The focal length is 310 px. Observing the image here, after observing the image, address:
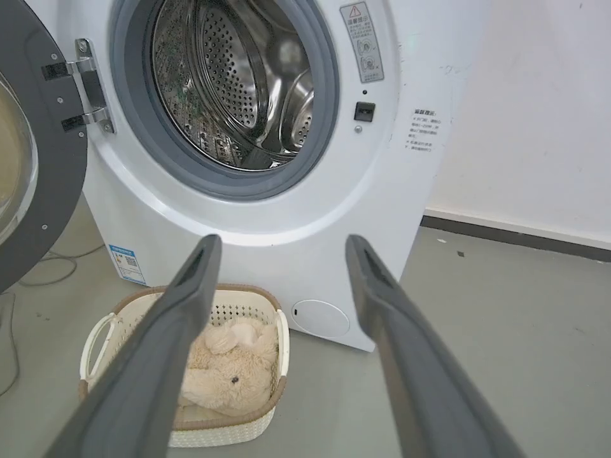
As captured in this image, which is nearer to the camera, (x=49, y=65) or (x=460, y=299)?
(x=49, y=65)

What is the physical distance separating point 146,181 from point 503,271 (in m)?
0.909

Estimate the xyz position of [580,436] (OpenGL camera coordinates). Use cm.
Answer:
(47.6, -35.9, -55.3)

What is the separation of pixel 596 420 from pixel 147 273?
915 mm

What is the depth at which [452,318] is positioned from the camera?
2.446 feet

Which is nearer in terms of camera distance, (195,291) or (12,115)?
(195,291)

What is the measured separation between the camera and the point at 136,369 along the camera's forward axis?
0.061 m

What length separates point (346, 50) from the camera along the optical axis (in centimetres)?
34.9

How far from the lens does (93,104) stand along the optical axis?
0.453 m

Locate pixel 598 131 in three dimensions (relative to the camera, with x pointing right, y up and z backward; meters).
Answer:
(0.680, 0.225, -0.753)

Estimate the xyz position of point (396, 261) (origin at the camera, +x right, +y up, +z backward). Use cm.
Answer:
(13.4, -4.8, -47.8)

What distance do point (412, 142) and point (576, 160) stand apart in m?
0.693

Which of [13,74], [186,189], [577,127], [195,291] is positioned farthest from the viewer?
[577,127]

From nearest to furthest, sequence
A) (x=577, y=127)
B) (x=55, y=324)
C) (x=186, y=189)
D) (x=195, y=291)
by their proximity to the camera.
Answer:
(x=195, y=291) < (x=186, y=189) < (x=55, y=324) < (x=577, y=127)

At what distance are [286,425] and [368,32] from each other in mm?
591

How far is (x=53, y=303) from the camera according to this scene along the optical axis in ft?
2.267

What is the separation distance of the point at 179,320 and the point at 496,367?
2.477ft

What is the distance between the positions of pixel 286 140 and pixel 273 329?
49.9cm

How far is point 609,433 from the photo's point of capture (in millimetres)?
556

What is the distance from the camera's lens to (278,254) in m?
0.532

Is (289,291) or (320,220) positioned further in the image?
(289,291)

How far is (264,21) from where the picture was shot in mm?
679

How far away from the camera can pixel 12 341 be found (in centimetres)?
60.4
